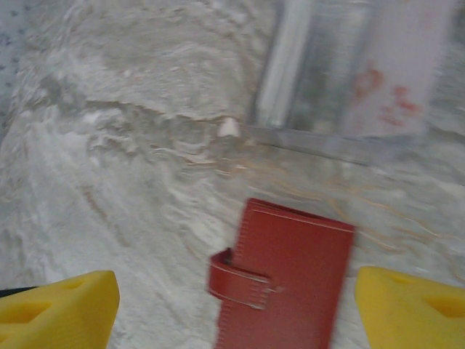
Measuring the credit cards at [396, 69]'s sideways offset from the gripper along the camera's right-to-left axis, is it positive or negative?
(A) negative (B) positive
Answer:
A
Tapping the credit cards at [396, 69] on its right edge sends it which way, toward the centre or away from the centre of the image?
(A) toward the centre (B) away from the centre
Answer:
A
